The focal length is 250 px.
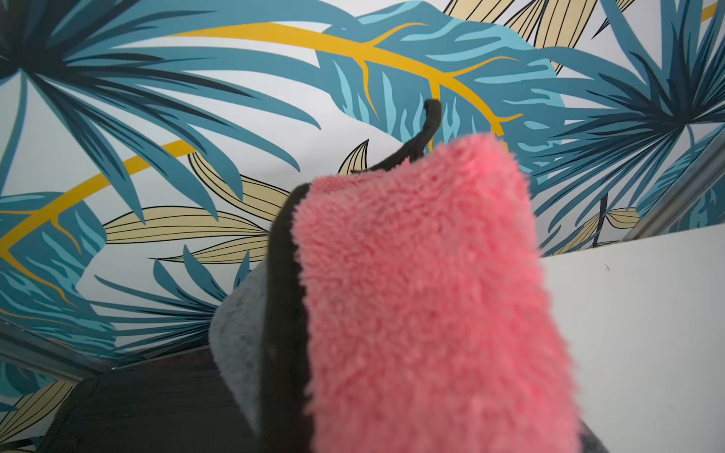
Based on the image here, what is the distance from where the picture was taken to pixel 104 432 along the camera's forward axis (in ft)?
1.180

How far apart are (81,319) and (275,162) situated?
1.376 ft

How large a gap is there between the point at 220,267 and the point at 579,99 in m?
0.569

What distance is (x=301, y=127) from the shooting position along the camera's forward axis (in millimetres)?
292

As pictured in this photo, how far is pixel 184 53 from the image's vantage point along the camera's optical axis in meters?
0.227

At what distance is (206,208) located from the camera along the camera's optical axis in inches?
13.01

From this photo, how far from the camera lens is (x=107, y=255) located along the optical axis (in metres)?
0.343

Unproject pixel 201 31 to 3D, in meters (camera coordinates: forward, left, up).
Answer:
(0.221, 0.140, 0.158)

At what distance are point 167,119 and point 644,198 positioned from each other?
83.1 centimetres

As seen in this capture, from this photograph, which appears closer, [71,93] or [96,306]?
[71,93]

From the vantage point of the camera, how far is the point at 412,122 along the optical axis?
0.316 meters

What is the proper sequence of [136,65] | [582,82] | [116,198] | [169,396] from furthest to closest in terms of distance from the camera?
1. [169,396]
2. [582,82]
3. [116,198]
4. [136,65]

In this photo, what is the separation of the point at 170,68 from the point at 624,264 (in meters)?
0.387

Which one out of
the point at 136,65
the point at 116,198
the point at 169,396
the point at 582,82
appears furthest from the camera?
the point at 169,396

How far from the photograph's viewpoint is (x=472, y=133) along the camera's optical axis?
0.344m

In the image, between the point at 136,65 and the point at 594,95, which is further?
the point at 594,95

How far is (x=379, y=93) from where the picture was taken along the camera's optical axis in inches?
11.27

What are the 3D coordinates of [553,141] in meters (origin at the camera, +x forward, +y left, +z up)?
(0.382, -0.289, 0.119)

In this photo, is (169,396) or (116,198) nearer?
(116,198)

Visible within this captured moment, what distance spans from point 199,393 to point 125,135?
34.6cm

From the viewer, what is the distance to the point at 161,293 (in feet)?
1.339

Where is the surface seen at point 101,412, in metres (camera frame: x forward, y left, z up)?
(0.376, 0.388, -0.260)

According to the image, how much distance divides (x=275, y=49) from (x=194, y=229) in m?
0.243
